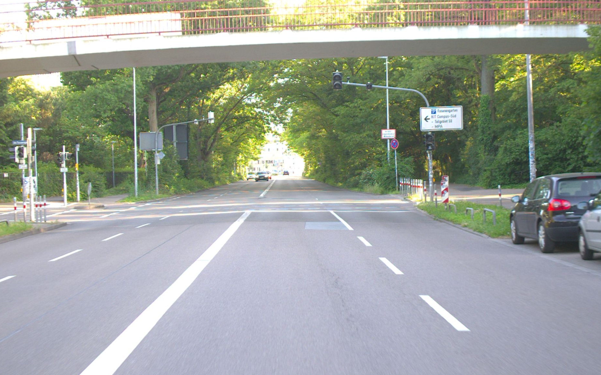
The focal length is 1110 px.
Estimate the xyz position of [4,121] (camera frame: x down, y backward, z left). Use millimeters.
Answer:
(-3799, -63693, 17028)

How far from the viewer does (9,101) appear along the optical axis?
76.8 metres

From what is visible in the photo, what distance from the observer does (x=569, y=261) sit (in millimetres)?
19367

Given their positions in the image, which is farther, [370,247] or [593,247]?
[370,247]

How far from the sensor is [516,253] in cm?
2124

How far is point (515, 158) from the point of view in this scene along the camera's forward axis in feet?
214

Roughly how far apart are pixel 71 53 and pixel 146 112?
125ft

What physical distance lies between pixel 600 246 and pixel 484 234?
8029mm

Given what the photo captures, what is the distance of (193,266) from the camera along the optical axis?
1751cm

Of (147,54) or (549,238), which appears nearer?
(549,238)

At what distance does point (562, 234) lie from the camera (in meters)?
20.8

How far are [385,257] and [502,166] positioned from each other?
1937 inches

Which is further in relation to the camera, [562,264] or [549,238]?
[549,238]

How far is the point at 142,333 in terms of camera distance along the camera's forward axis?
408 inches

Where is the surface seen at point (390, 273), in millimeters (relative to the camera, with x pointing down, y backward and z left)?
(1280, -16655, -1355)

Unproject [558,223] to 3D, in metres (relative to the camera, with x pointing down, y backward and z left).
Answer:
(0.67, -20.90, -4.85)

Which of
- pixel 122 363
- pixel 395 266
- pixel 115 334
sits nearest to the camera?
pixel 122 363

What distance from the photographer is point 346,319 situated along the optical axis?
1130 centimetres

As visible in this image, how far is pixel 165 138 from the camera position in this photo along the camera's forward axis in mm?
77106

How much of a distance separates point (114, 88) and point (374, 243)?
53073 mm

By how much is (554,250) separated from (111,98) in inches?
2200

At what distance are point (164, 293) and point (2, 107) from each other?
60.5 meters

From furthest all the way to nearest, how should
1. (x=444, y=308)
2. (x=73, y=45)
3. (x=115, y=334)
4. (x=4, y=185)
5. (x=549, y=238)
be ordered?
1. (x=4, y=185)
2. (x=73, y=45)
3. (x=549, y=238)
4. (x=444, y=308)
5. (x=115, y=334)
